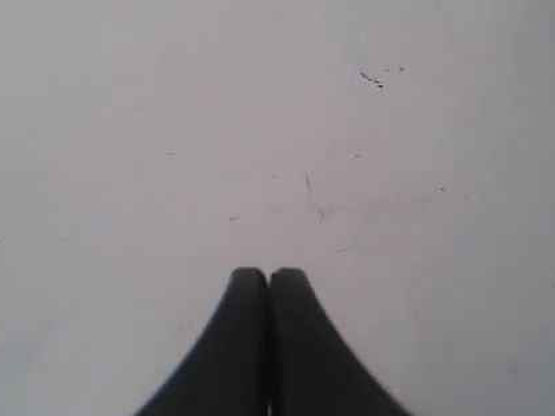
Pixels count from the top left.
> Which is the more faraway one, the spot at (496,146) or the spot at (15,8)? Return JSON.
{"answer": "spot at (15,8)"}
> Which of the two, the spot at (124,392) or the spot at (394,199), is further from the camera? Return JSON.
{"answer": "spot at (394,199)"}
> Estimate, in the real 3D scene, the distance from the spot at (124,392) to the spot at (394,199). (in centimeters) Return JSON.
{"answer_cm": 12.4}
> what is distance of the spot at (96,75) to the camera
(in centimeters) Return JSON.
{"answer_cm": 31.5}
> what depth is the spot at (214,122) at
(in centimeters) Return JSON.
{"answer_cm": 29.4}
> Camera-to-spot at (426,335) range, in centimeters? Return JSON.
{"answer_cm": 23.3}
